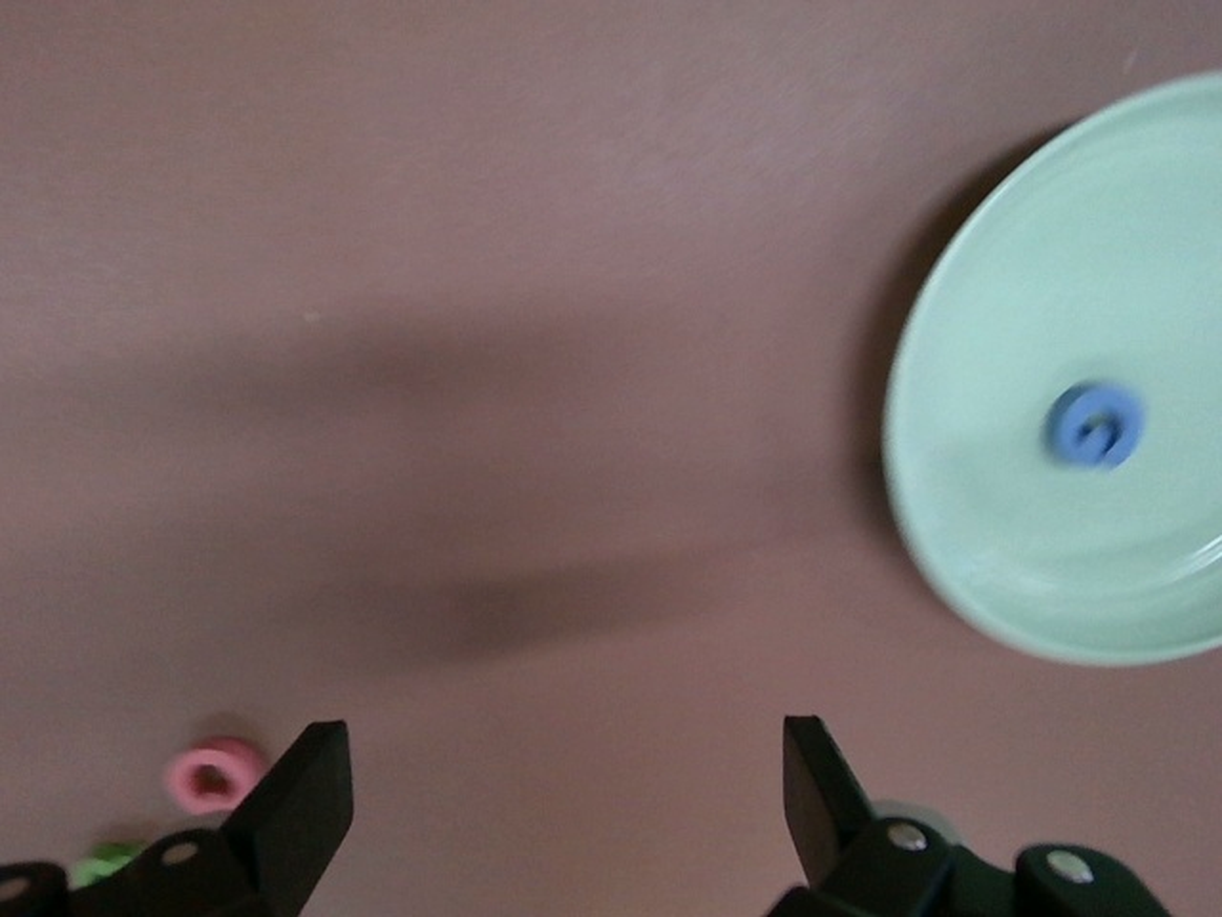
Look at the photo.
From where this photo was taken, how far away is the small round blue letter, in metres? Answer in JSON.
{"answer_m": 0.26}
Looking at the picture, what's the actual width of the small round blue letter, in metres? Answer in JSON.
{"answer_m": 0.03}
